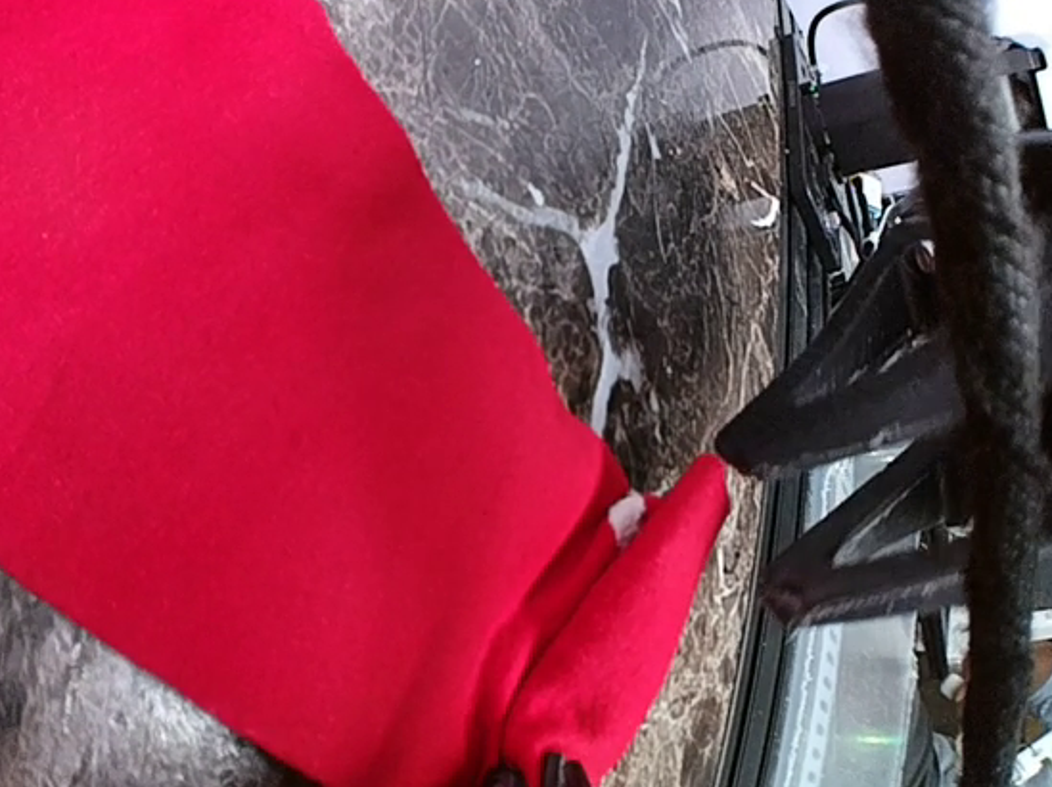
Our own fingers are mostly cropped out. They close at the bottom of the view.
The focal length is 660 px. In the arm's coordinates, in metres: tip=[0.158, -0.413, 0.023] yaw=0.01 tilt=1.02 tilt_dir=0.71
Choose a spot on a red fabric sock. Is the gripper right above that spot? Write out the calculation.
Red fabric sock: pixel (244, 418)
Going straight down, the gripper lands at: (486, 771)
Error right in the picture ≈ -0.043 m
Error up in the picture ≈ 0.051 m
Picture right, in the arm's axes = (cos(yaw), sin(yaw)) = (cos(0.01), sin(0.01)) = (1.000, 0.010)
Picture up, in the arm's axes = (-sin(yaw), cos(yaw)) = (-0.010, 1.000)
Move = error right · picture right + error up · picture up = -0.043 · (1.000, 0.010) + 0.051 · (-0.010, 1.000) = (-0.044, 0.051) m
Goal = tip + move = (0.158, -0.413) + (-0.044, 0.051) = (0.114, -0.362) m
Distance to move = √((-0.044)² + 0.051²) = 0.067 m
Lined up (within 0.02 m)? 0.067 ≥ 0.02, so no
